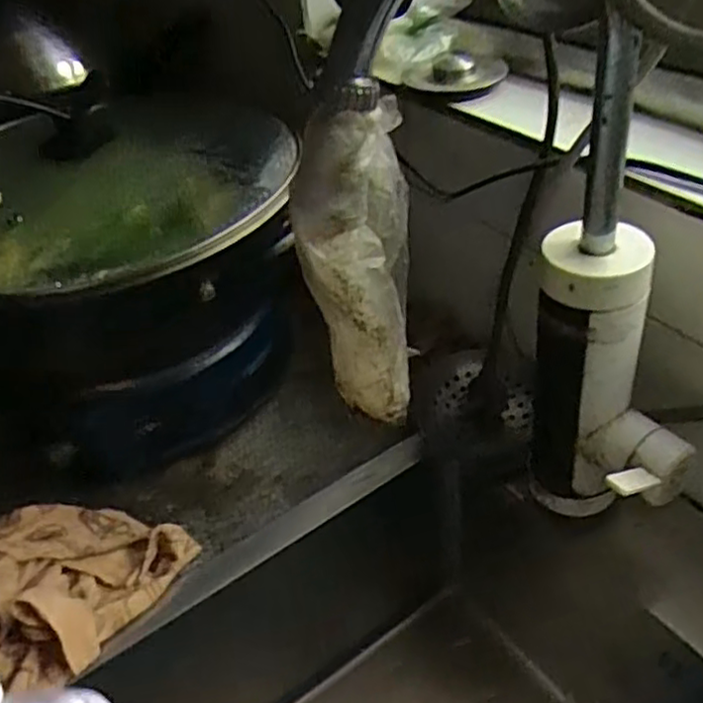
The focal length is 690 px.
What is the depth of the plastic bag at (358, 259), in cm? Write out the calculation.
Edges: (382, 97), (387, 423)
Physical size ≈ 14.8 cm
Apparent size = √((387 − 382)² + (423 − 97)²) = 326 px
Distance from the camera = focal length × physical size ÷ apparent size = 690 × 14.8 ÷ 326 = 31.3 cm
